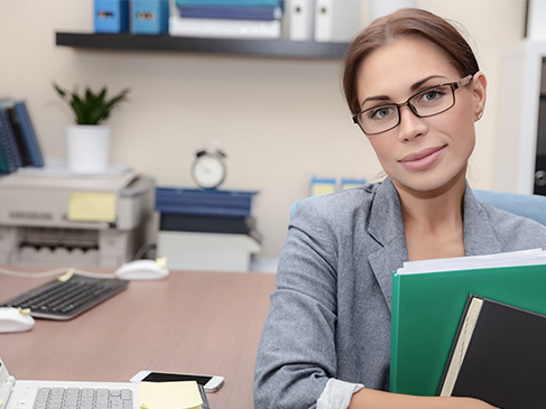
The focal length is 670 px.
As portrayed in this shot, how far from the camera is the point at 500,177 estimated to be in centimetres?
238

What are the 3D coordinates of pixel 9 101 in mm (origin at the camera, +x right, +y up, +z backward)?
(-953, 373, -2473)

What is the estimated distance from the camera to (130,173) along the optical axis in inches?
95.4

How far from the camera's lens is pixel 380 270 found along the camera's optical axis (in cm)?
101

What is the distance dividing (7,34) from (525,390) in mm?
2315

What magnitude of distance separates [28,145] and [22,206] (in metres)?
0.38

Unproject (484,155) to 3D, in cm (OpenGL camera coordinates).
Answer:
(80, 19, -253)

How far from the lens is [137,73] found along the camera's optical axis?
8.40 feet

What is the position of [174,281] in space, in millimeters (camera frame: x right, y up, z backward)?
(-230, -181, -1583)

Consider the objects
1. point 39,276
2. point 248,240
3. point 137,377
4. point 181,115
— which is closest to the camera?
point 137,377

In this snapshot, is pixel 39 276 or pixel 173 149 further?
pixel 173 149

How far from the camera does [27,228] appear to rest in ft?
7.39

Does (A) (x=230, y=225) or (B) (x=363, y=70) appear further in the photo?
(A) (x=230, y=225)

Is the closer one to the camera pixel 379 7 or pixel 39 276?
pixel 39 276

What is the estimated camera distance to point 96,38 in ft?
7.68

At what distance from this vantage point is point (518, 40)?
2.48 m

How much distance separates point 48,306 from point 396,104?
77 centimetres

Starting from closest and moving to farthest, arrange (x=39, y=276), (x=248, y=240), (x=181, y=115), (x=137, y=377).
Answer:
1. (x=137, y=377)
2. (x=39, y=276)
3. (x=248, y=240)
4. (x=181, y=115)

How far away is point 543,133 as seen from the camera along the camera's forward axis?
2161mm

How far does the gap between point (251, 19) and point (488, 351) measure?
169 centimetres

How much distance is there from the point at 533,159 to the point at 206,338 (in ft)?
4.50

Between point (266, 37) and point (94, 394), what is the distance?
1.64m

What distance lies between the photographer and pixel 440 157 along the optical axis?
996 millimetres
